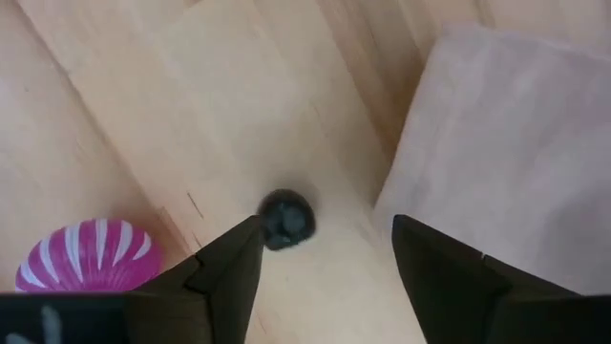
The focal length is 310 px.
Left/right direction to push the beige cloth at (499, 177) to the purple-and-white striped ball: left.
Horizontally, the small dark round fruit at (284, 210) falls on this side of the gripper in the photo: left
